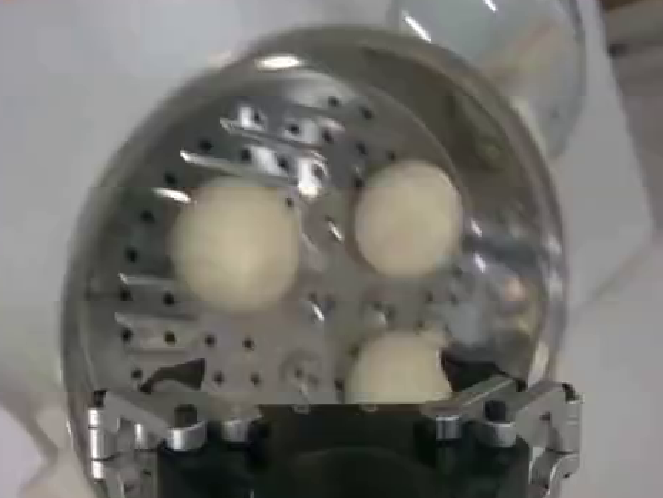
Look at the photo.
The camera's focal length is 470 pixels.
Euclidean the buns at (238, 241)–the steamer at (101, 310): 0.09m
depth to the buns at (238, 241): 0.24m
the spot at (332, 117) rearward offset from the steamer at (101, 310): 0.05m
